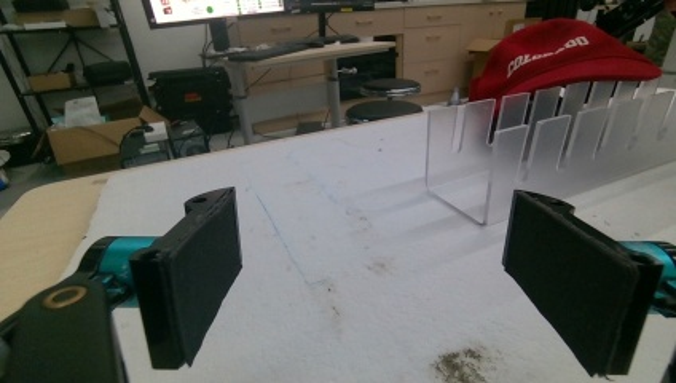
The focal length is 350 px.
**From the camera, how far is point (x=370, y=134) (centimetres)?**
Approx. 42.8 cm

**What's the 3D distance point (x=370, y=134) to point (x=308, y=29) (centimetres)?**
Approx. 232.2 cm

**How far does point (x=534, y=262) sit from point (x=209, y=98) (centimetres)?**
Approx. 271.9 cm

**Depth check: is point (x=528, y=268) in front of point (x=308, y=29) from the camera's point of view?**
Yes

**What's the camera's distance to point (x=652, y=350) (centimetres)?**
Approx. 14.6 cm

**Is the separation between point (x=534, y=262) and the camera under 20 cm?**
Yes

**Any idea how far point (x=528, y=268) is from point (x=652, y=350) (centimetres)?**
Approx. 11.1 cm

**Point (x=345, y=211) is how far from the camera (centimetres)?**
Approx. 26.7 cm

